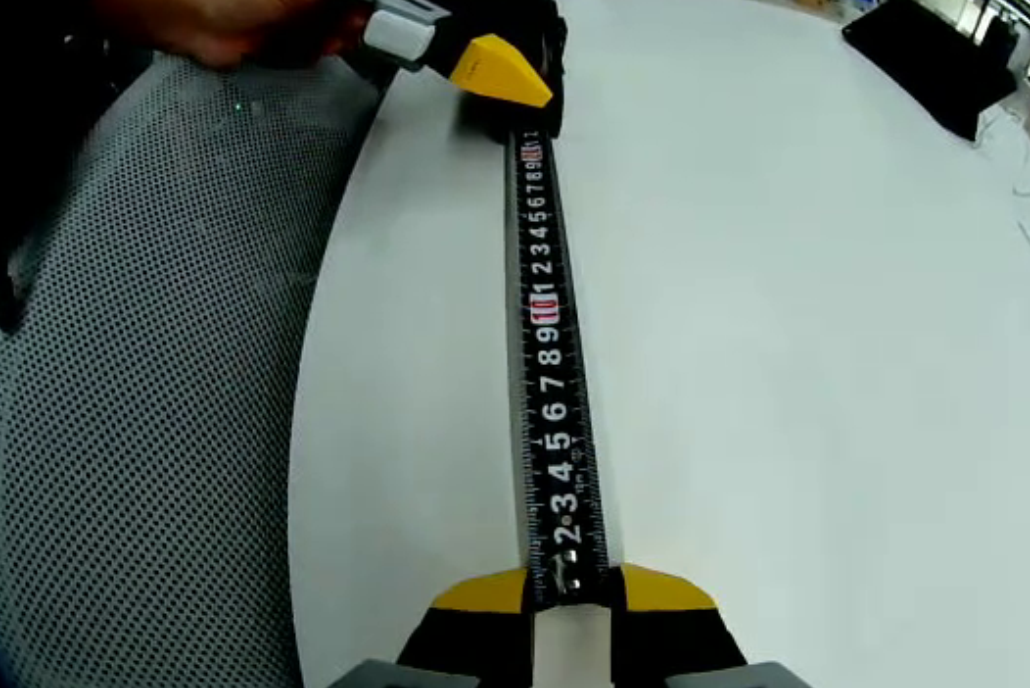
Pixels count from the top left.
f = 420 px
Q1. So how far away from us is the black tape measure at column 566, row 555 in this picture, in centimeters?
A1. That's 11.0 centimeters.

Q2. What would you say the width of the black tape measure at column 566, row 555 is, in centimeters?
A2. Probably around 2.4 centimeters.

